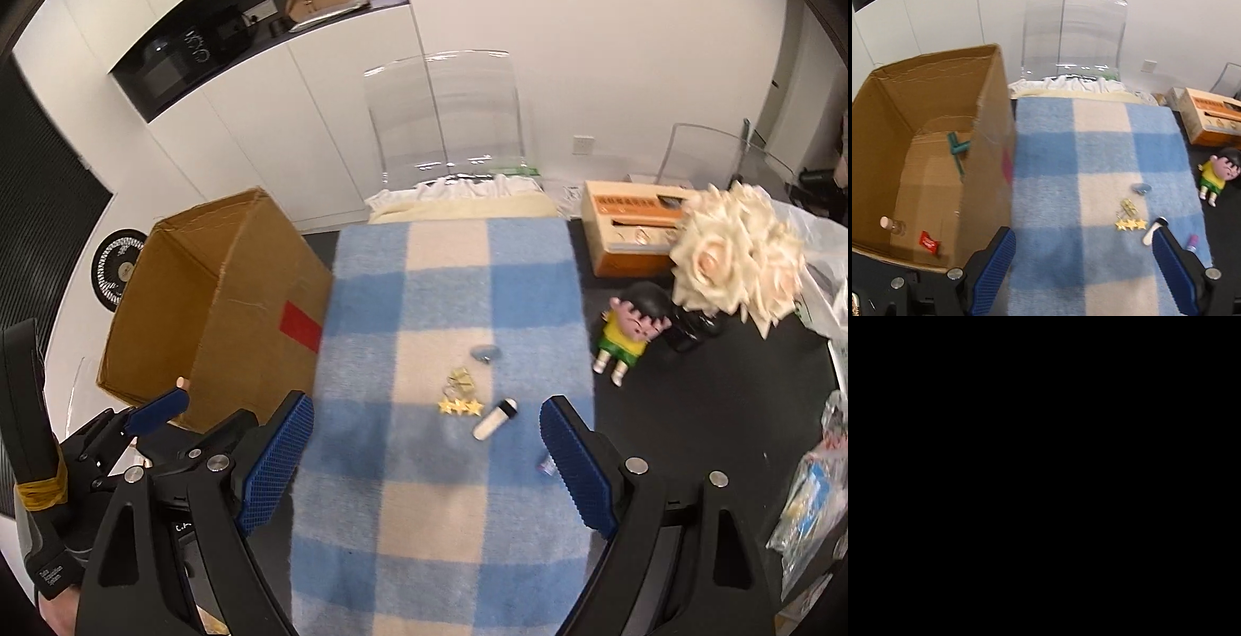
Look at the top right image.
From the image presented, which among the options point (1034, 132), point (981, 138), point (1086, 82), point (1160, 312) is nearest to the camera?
point (981, 138)

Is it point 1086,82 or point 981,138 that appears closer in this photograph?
point 981,138

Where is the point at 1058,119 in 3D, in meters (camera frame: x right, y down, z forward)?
(0.025, -0.085, 0.473)

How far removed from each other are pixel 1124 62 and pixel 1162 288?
3.977 ft

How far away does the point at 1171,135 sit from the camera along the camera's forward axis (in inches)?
17.66

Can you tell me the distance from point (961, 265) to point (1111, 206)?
0.955 ft

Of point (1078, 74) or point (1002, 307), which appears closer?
point (1002, 307)

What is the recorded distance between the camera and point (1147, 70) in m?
1.190

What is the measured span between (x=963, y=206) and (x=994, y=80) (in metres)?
0.161

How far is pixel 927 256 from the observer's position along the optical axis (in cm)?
32.6

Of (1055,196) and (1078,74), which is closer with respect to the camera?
(1055,196)

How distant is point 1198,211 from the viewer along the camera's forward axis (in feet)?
1.168

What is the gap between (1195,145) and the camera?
1.452 feet

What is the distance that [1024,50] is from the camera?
886mm

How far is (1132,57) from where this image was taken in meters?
1.121

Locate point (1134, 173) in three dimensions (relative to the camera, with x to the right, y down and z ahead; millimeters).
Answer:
(173, 29, 406)

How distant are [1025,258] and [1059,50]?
109.2 centimetres

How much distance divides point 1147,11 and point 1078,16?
0.355 meters

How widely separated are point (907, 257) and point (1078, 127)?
0.440 metres

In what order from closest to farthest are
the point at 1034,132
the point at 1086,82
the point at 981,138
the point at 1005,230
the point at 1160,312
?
the point at 1005,230
the point at 981,138
the point at 1160,312
the point at 1034,132
the point at 1086,82

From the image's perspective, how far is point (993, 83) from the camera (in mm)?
249

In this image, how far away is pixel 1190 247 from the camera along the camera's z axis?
310 millimetres

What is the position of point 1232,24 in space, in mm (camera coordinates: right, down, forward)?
(1028, -834, 744)
